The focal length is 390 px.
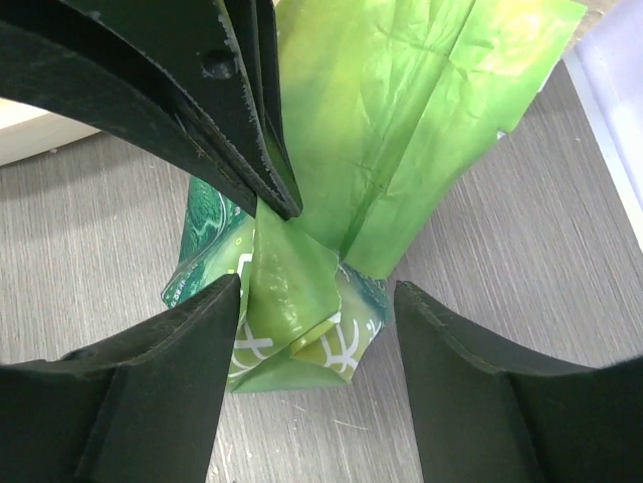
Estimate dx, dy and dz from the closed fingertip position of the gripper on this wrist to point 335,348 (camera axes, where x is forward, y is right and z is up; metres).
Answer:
(0.002, 0.007, -0.023)

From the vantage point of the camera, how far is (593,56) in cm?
42.7

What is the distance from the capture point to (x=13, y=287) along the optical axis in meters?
0.308

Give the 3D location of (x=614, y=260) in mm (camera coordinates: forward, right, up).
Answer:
(370, 277, -18)

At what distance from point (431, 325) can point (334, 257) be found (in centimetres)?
6.2

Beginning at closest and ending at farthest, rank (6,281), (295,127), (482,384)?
(482,384) < (295,127) < (6,281)

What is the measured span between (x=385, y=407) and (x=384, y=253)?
19.4cm

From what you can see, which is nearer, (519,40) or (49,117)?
(519,40)

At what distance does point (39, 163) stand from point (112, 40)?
32.7 centimetres

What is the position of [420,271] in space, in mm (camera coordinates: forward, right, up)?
(347, 86, -27)

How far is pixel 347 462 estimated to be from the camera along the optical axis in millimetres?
305

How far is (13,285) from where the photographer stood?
308 millimetres

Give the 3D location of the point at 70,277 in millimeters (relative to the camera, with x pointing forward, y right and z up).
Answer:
(314, -203, -29)

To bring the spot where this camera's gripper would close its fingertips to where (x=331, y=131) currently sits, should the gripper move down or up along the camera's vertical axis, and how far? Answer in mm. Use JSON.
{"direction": "up", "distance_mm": 65}

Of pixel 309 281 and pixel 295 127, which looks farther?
pixel 295 127

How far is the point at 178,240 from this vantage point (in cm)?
33.0

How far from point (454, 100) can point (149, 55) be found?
112mm

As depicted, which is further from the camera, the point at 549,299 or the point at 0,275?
the point at 549,299

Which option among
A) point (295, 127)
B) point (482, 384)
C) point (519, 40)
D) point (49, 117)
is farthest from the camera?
point (49, 117)

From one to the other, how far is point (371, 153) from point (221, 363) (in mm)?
103

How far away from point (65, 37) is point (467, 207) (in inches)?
13.70

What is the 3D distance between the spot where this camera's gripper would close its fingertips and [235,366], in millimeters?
44

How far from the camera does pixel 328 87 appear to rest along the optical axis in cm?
16.7

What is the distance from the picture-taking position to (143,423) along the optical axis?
2.81 inches

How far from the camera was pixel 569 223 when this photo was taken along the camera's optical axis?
0.374 meters

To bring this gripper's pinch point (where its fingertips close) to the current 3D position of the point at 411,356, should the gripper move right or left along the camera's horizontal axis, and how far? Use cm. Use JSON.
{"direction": "right", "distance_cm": 3.0}

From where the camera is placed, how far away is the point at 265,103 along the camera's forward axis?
0.139 m
